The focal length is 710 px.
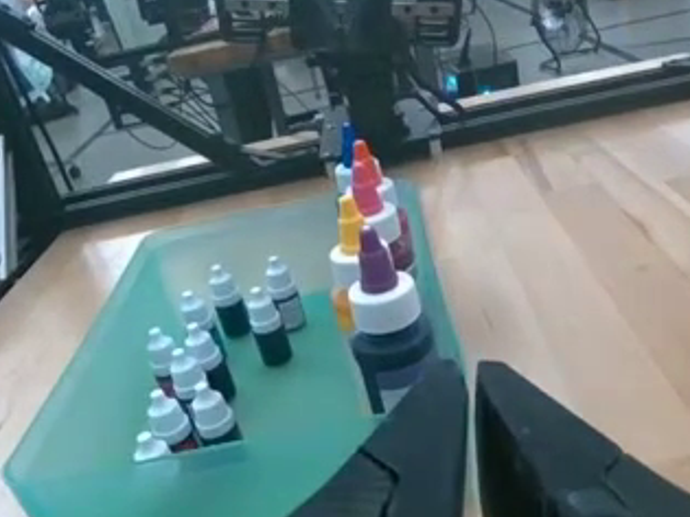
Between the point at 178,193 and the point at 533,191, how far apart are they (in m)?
0.37

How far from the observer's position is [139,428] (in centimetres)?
39.3

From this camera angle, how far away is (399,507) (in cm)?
6.3

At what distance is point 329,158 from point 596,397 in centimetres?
44.0

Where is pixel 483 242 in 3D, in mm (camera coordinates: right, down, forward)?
(101, -12, 518)

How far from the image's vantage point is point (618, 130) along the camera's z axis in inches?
26.41

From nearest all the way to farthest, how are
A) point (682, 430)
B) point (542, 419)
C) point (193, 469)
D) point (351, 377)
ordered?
1. point (542, 419)
2. point (193, 469)
3. point (682, 430)
4. point (351, 377)

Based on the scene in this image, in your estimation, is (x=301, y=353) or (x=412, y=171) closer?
(x=301, y=353)

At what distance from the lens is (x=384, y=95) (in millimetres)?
704

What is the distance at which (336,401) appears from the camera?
38.4cm

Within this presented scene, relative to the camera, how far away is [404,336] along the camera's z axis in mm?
276

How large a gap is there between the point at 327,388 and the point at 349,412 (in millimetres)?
30

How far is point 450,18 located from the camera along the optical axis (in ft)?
1.83

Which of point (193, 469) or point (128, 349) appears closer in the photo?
point (193, 469)

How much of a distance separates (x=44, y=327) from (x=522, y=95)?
54.3 centimetres

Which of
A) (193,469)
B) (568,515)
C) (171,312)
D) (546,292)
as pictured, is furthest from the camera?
(171,312)

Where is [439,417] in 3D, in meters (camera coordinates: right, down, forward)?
(0.011, 0.019, 0.083)

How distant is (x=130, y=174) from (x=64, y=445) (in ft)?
1.83

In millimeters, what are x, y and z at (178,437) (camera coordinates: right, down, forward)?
(-76, 83, 333)

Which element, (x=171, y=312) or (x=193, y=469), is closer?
(x=193, y=469)

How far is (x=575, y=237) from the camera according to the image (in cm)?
49.2

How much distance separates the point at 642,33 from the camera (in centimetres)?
436.1

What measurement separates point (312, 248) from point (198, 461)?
0.25 m
